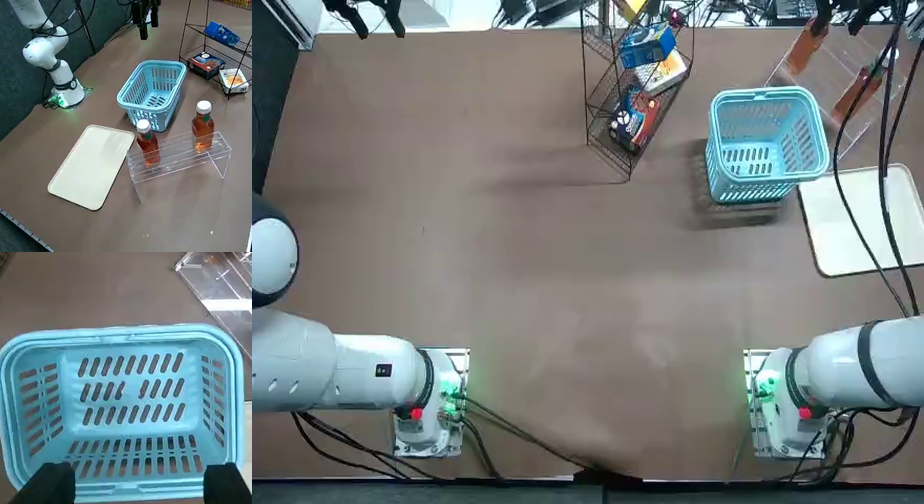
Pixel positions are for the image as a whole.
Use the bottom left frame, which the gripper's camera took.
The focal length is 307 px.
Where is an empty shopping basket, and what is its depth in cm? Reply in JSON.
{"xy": [118, 411], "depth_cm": 57.8}
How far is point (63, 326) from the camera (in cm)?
55.7
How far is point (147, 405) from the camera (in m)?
0.577
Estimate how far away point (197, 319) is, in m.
0.556
